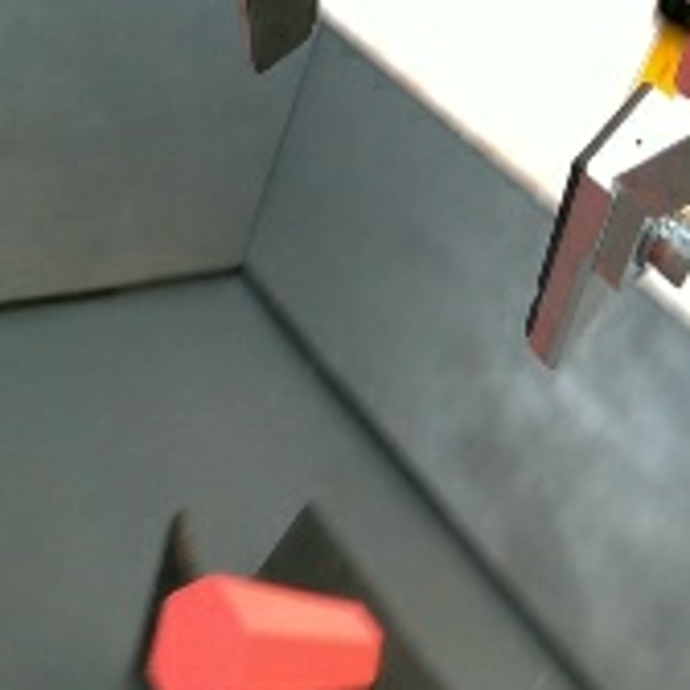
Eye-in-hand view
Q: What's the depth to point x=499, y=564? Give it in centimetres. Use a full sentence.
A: The distance from the camera to point x=499, y=564 is 43.5 centimetres.
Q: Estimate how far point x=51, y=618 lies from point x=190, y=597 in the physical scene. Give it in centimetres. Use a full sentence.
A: From point x=190, y=597 to point x=51, y=618 it is 14.0 centimetres.
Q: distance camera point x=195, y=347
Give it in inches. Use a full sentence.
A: From where the picture was taken, point x=195, y=347 is about 18.7 inches away.
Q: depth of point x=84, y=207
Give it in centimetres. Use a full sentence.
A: From the viewpoint of this photo, point x=84, y=207 is 45.4 centimetres away.
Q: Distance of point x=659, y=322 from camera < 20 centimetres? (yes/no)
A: No
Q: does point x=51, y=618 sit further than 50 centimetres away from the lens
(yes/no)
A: No
